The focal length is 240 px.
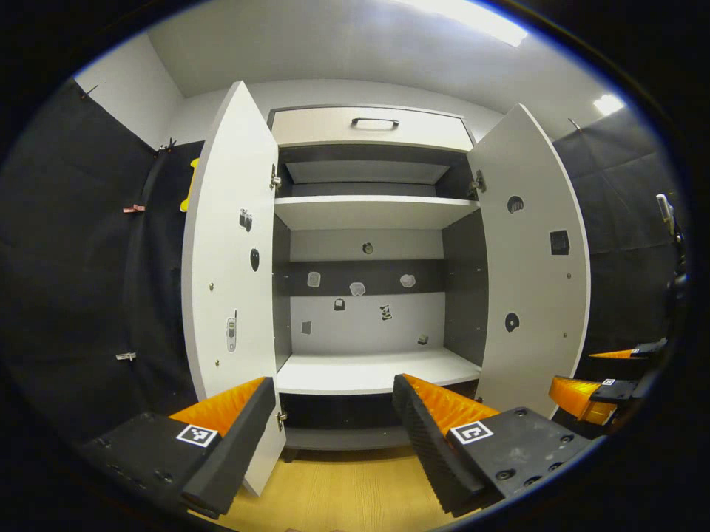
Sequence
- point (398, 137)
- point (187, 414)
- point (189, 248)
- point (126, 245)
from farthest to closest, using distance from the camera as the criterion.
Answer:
1. point (126, 245)
2. point (398, 137)
3. point (189, 248)
4. point (187, 414)

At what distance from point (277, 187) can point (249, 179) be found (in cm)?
16.0

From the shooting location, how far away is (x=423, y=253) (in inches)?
30.07

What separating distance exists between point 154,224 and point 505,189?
1.208 meters

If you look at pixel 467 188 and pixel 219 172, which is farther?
pixel 467 188

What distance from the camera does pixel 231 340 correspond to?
0.834 feet

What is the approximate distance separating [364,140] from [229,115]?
33.5 cm

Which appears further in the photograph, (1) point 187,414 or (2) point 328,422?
(2) point 328,422

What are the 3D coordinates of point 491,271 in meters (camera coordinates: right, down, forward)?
(0.300, 0.012, 0.457)

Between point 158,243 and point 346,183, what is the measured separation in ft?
2.674

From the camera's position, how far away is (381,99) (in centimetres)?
102.2

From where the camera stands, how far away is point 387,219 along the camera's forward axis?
0.632 meters

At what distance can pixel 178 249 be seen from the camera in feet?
2.491

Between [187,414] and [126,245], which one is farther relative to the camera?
[126,245]

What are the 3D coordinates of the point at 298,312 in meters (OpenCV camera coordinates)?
(-0.174, 0.167, 0.708)

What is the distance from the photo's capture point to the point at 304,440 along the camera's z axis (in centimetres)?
46.6

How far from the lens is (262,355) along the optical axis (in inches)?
14.13

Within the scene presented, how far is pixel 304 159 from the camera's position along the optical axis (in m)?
0.544

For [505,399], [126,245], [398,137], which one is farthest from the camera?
[126,245]

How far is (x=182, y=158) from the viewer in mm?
798

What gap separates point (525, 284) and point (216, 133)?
53.0 centimetres

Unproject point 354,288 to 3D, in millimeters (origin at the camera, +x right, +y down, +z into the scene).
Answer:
(0, 80, 732)

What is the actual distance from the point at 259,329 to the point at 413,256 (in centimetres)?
55.4
